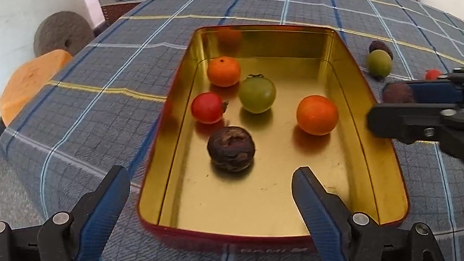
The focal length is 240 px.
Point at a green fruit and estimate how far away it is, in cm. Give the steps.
Pixel: (257, 91)
Edges: (240, 83), (272, 104)
Span in pixels = √((272 − 240)² + (104 − 83)²) = 38 px
Real span ≈ 3.6 cm
Distance from the camera = focal length × real span ÷ span in pixels = 240 × 3.6 ÷ 38 = 22.7 cm
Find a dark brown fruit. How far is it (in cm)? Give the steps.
Pixel: (231, 146)
Edges: (222, 128), (241, 170)
Span in pixels = √((241 − 222)² + (170 − 128)²) = 46 px
Real span ≈ 3.8 cm
Distance from the camera = focal length × real span ÷ span in pixels = 240 × 3.8 ÷ 46 = 19.8 cm
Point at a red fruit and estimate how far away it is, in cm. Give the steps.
Pixel: (207, 107)
Edges: (193, 100), (222, 115)
Span in pixels = √((222 − 193)² + (115 − 100)²) = 33 px
Real span ≈ 3.0 cm
Distance from the camera = focal length × real span ÷ span in pixels = 240 × 3.0 ÷ 33 = 21.8 cm
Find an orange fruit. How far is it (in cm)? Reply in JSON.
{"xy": [316, 114], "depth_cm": 19.3}
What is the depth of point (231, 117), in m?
0.242
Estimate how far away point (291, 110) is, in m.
0.240
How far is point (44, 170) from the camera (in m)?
0.213
